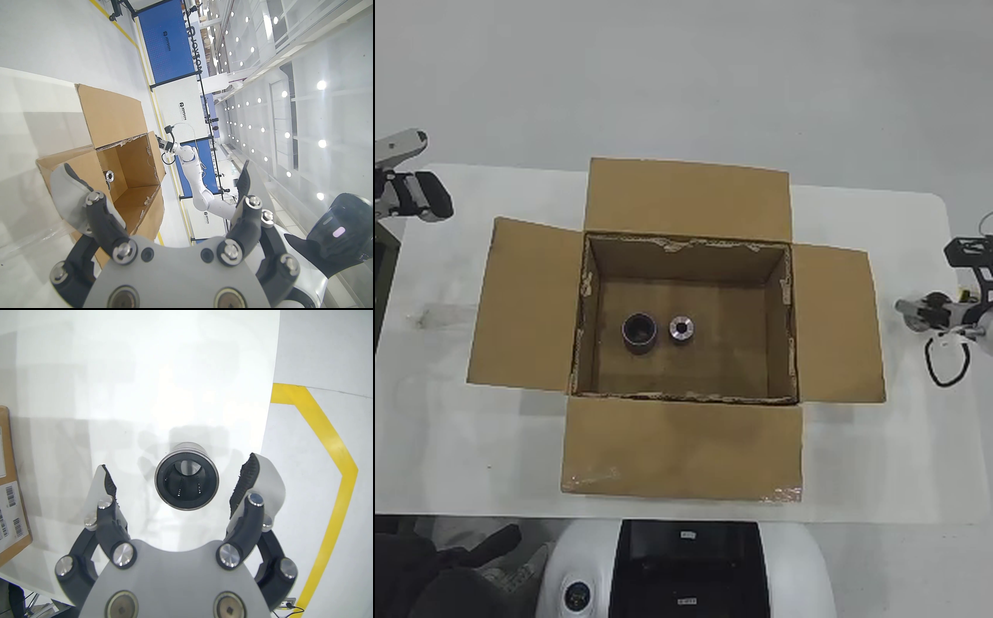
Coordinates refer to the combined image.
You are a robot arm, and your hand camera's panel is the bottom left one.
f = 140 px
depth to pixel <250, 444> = 6.4 in
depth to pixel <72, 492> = 7.8 in
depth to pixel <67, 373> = 6.2 in
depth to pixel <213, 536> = 7.8 in
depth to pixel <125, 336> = 5.6 in
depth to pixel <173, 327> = 5.4 in
